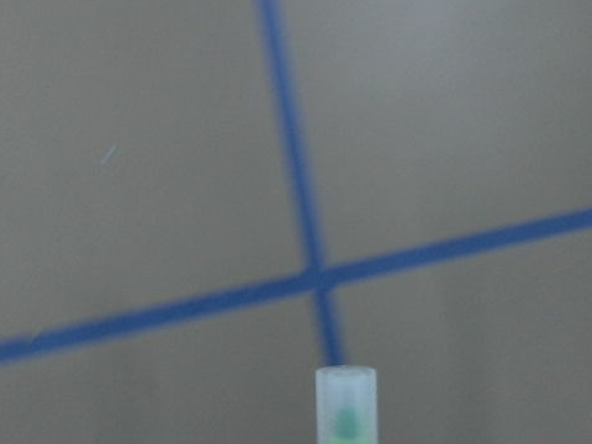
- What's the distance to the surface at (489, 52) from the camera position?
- ~30.5 cm
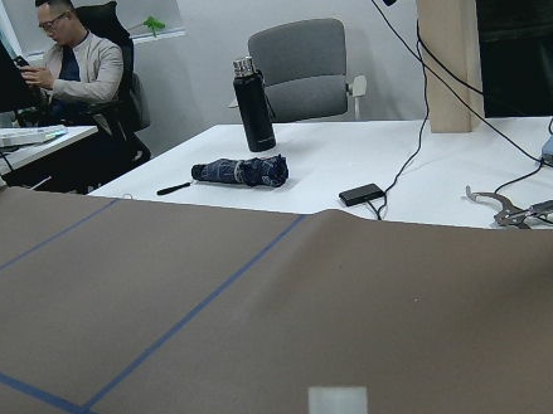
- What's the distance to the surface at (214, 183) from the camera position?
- ~132.0 cm
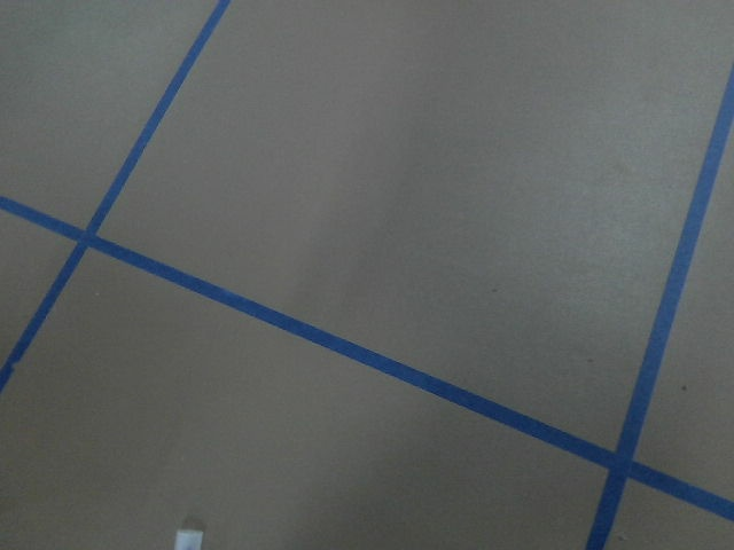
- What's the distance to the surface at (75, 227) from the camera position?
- ~40.2 cm
